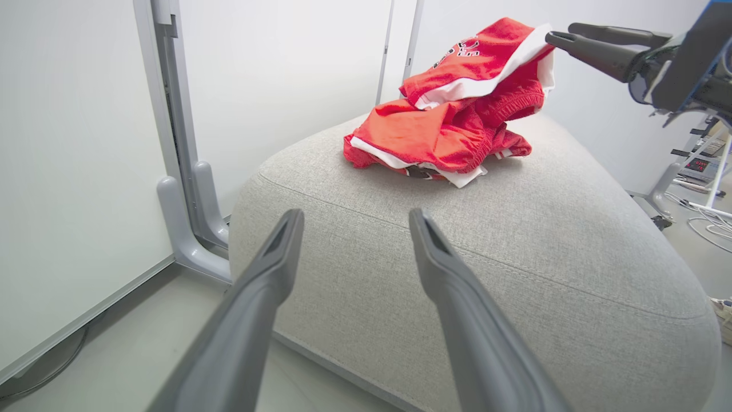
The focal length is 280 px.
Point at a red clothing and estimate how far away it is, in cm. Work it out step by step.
Location: (452, 126)
Edge pixels: (364, 168), (553, 65)
Size in the image = √((553 - 364)² + (168 - 65)²) = 215 px
Physical size ≈ 24.7 cm
Distance = focal length · physical size / size in the image = 280 · 24.7 / 215 = 32.2 cm
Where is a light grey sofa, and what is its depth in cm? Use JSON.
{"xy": [515, 240], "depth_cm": 26.0}
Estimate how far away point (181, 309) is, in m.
0.534
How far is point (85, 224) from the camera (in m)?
0.388
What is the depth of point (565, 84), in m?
1.082
